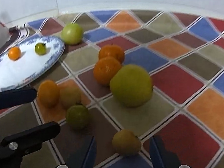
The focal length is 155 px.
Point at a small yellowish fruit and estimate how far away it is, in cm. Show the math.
Location: (126, 142)
Edge pixels: (116, 133), (136, 155)
Size in the image = sqrt((136 - 116)^2 + (155 - 133)^2) = 30 px
Actual size: about 2.9 cm
Depth = focal length * actual size / size in the image = 155 * 2.9 / 30 = 15.0 cm
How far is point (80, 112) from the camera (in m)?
0.164
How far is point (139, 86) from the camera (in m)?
0.167
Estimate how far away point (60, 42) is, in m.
0.311
